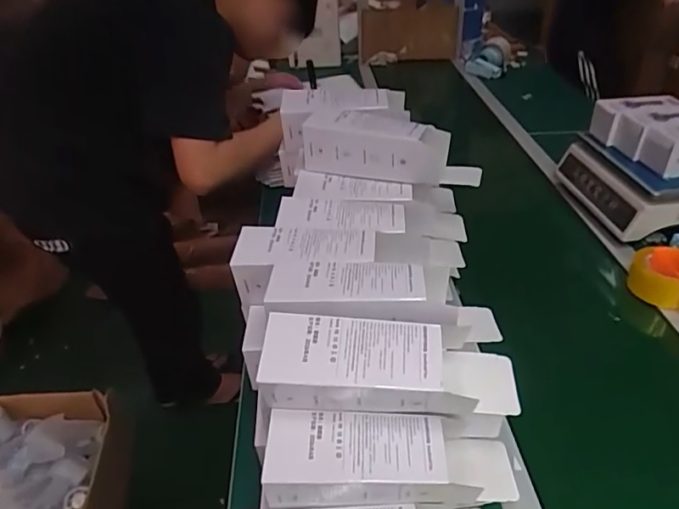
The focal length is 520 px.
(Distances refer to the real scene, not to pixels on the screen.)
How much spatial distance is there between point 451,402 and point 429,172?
34.8cm

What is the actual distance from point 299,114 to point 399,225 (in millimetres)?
262

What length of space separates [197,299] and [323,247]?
1.016 m

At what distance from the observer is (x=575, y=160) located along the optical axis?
42.03 inches

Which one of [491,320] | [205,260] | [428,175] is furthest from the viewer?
[205,260]

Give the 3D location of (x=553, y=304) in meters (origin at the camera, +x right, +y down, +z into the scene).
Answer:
(0.465, 0.107, 1.102)

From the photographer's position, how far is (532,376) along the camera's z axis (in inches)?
43.07

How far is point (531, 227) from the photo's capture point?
1.194 meters

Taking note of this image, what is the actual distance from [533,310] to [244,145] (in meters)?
0.706

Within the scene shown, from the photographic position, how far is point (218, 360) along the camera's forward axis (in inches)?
64.83

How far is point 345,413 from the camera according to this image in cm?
49.4

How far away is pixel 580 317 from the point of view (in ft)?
3.440

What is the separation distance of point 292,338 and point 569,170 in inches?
33.03

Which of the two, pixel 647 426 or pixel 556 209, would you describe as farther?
pixel 556 209

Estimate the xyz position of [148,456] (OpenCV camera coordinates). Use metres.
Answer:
(-0.583, 0.620, 1.620)

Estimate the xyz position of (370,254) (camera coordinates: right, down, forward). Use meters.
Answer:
(0.036, 0.001, 0.583)

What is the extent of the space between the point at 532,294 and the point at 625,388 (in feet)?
0.874

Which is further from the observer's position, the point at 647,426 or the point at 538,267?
the point at 538,267

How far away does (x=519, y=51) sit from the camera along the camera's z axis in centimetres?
190.9

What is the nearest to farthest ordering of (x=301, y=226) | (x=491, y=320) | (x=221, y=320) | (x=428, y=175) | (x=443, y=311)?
(x=443, y=311), (x=491, y=320), (x=301, y=226), (x=428, y=175), (x=221, y=320)

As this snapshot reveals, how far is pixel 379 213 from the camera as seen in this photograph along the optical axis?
67.1 cm

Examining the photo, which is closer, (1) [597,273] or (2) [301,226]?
(2) [301,226]

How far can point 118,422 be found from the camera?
1.633 meters
